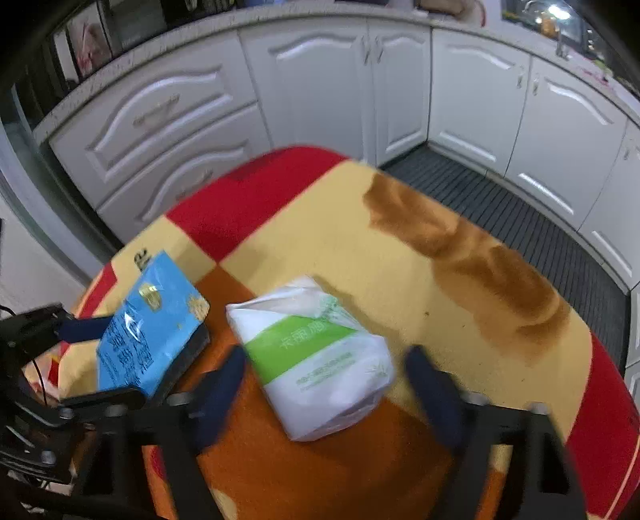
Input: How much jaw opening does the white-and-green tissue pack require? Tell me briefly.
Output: Looks like 0.051 m.
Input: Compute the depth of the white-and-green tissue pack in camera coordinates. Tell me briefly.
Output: About 0.097 m from the camera.
